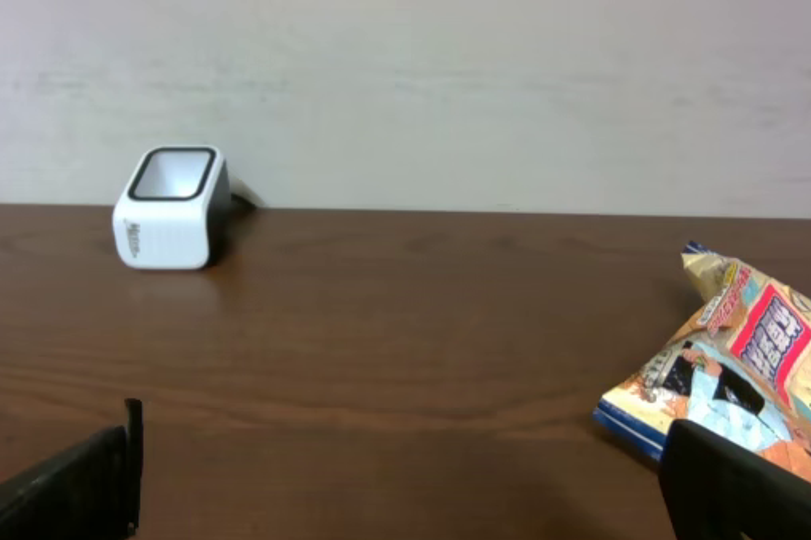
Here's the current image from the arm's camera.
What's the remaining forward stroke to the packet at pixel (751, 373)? 17.4 cm
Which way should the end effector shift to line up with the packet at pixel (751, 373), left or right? right
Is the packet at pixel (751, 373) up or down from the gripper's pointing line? down
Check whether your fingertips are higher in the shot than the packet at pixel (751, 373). no
